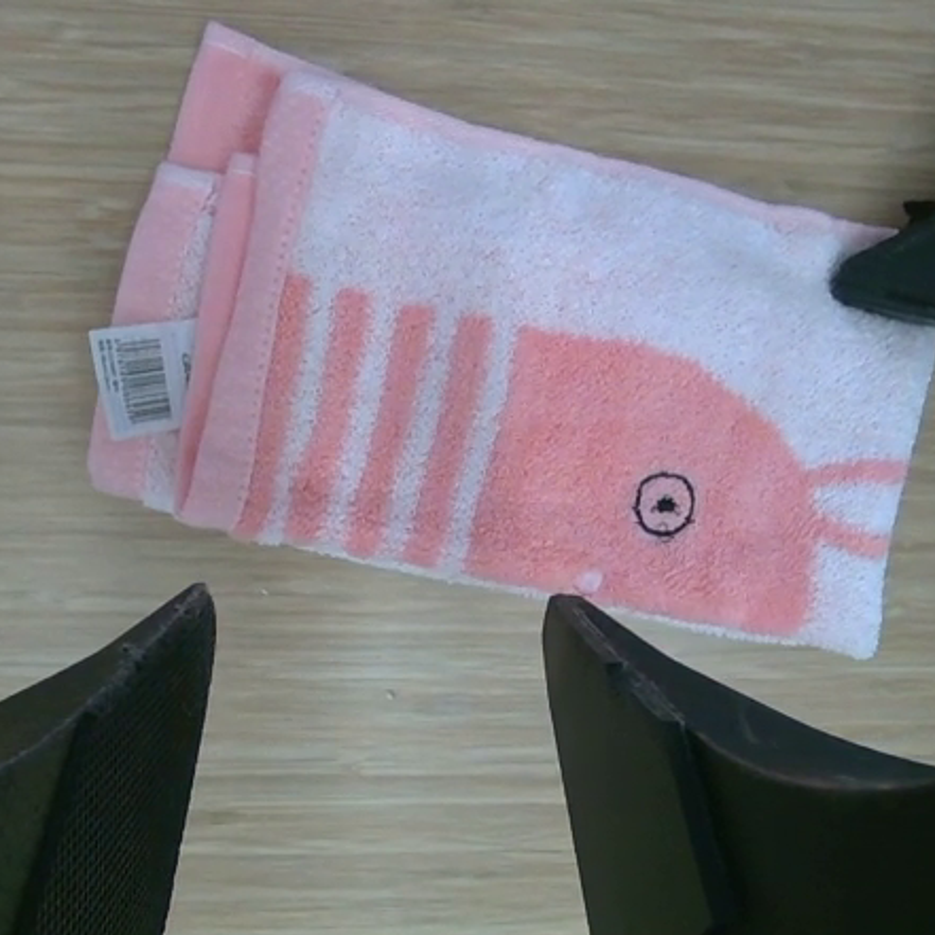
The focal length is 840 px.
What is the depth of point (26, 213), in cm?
24.2
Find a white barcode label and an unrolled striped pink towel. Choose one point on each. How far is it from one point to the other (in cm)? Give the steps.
White barcode label: pixel (140, 361), depth ≈ 23.9 cm
Unrolled striped pink towel: pixel (509, 361), depth ≈ 24.2 cm
Offset across the image ≈ 10.6 cm
Depth offset = 24.2 − 23.9 = 0.3 cm
Total distance = √(offset across the image² + depth offset²) = √(10.6² + 0.3²) = 10.6 cm
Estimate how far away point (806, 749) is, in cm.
8.1
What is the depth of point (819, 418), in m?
0.253
